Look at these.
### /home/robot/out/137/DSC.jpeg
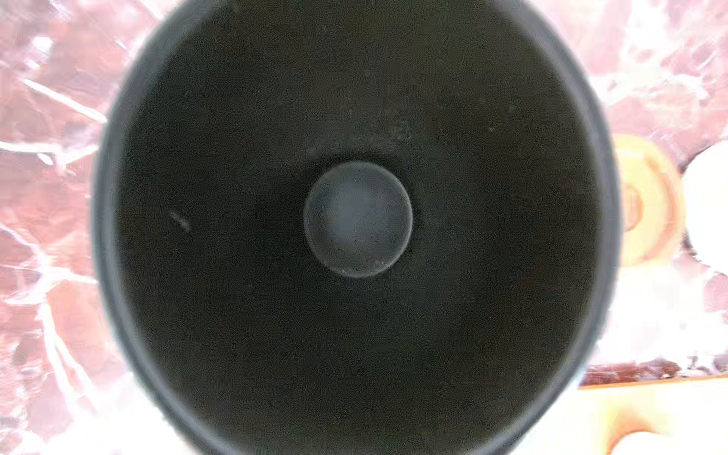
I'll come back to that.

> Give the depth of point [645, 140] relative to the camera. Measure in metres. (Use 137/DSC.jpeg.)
0.216 m
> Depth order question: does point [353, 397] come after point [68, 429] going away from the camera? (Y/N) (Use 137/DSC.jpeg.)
N
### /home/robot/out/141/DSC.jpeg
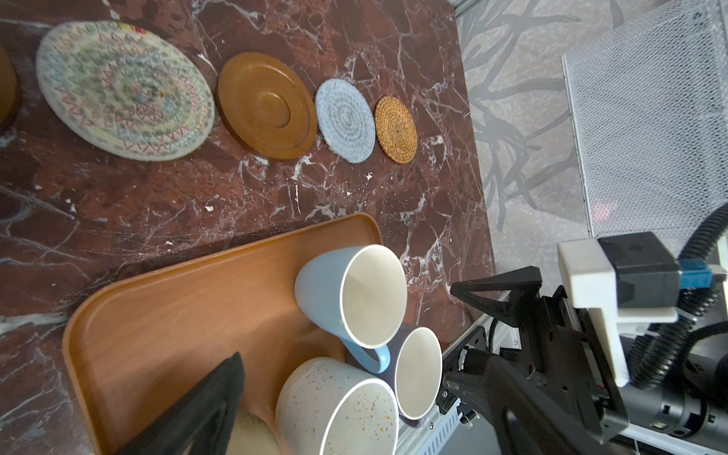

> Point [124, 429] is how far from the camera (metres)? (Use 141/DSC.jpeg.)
0.185 m
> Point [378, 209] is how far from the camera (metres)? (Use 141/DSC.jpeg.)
0.393 m
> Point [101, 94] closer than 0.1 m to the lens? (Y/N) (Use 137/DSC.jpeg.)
N
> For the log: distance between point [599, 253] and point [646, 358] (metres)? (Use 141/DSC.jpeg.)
0.088 m
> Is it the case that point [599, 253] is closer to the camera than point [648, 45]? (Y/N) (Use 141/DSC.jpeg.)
Y
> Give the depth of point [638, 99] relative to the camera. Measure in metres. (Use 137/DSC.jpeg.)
0.218 m
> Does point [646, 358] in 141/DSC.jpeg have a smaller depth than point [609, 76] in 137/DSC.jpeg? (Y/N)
Y
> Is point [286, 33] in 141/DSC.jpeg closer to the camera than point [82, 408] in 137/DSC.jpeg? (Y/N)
N
